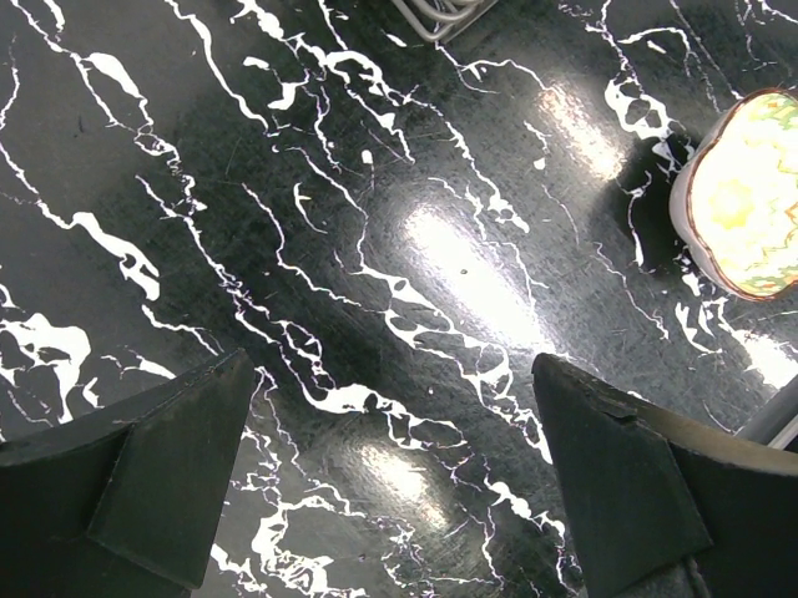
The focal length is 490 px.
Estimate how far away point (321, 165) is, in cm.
23.8
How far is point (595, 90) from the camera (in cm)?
25.5
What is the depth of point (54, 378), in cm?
22.8
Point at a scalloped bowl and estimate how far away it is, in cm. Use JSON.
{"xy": [748, 193], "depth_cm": 26.2}
